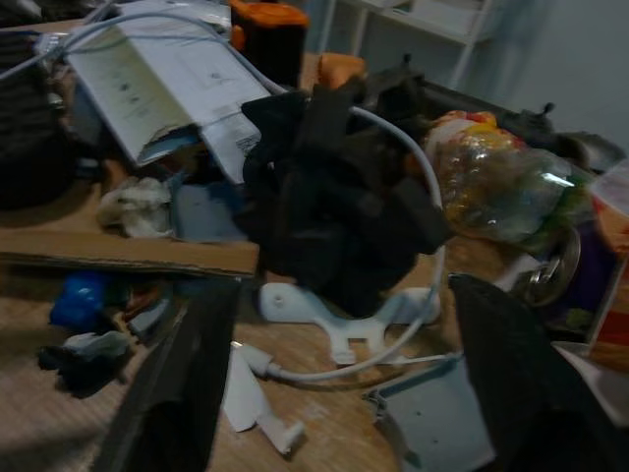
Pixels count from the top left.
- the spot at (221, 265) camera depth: 22.3 cm
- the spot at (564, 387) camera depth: 6.7 cm
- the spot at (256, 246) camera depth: 23.9 cm
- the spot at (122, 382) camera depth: 19.2 cm
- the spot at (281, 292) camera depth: 24.2 cm
